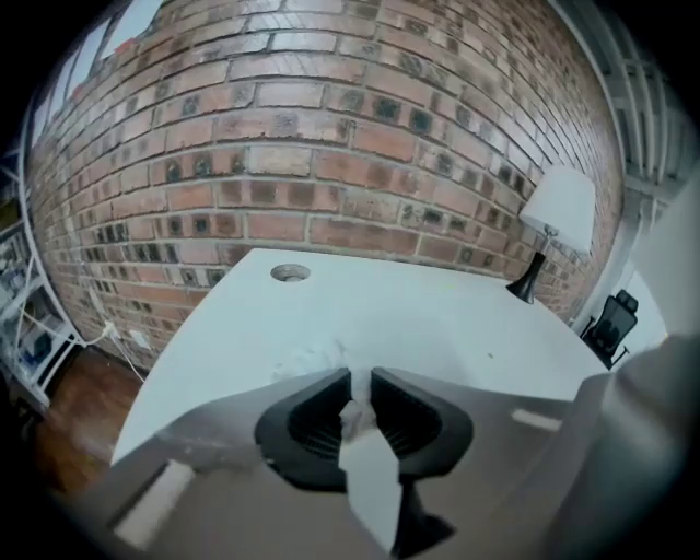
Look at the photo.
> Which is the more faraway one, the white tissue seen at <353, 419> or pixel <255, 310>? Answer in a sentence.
My answer is pixel <255, 310>.
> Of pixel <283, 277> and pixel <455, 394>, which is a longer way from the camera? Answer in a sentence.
Pixel <283, 277> lies farther out.
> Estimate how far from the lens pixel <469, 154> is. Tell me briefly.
Around 25.6 centimeters.
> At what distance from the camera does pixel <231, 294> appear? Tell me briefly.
Approximately 17.0 centimeters.
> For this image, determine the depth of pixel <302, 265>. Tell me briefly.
Approximately 26.6 centimeters.
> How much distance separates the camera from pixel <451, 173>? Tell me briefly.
About 27.6 centimeters.
